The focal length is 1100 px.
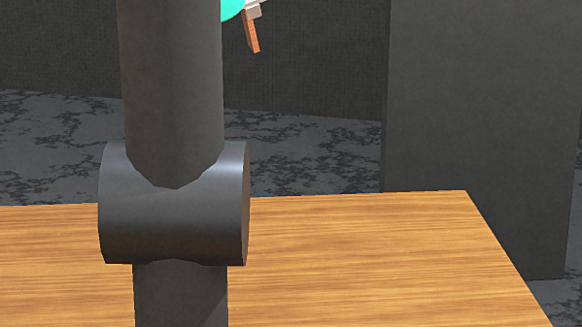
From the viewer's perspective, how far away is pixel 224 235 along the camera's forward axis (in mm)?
811

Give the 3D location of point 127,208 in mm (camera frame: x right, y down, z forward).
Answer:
(-120, 33, 808)

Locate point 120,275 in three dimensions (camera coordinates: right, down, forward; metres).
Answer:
(-0.175, 0.115, 1.131)

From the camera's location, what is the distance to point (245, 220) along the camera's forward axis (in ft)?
2.787

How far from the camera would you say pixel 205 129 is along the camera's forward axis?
800 mm

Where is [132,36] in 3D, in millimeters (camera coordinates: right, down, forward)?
(-111, -89, 767)

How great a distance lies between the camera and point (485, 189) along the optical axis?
2920 mm

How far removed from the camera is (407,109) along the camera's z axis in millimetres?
2815

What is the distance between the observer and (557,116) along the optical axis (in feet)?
9.400

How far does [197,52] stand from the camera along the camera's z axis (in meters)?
0.771

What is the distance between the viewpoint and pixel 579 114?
2.868 meters

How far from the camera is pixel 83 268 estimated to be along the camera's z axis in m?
1.145
